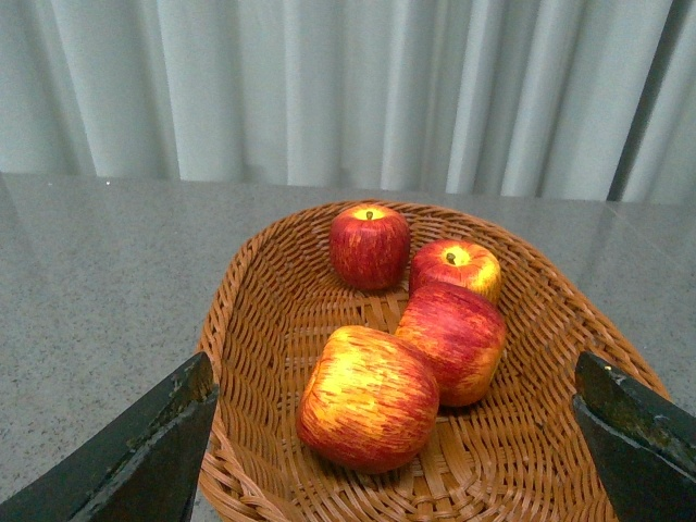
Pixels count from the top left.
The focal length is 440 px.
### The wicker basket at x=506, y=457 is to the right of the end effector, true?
yes

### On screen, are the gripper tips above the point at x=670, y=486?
yes

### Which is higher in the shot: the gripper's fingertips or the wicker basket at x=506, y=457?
the gripper's fingertips

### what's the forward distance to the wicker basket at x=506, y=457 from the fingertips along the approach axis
about 0.077 m

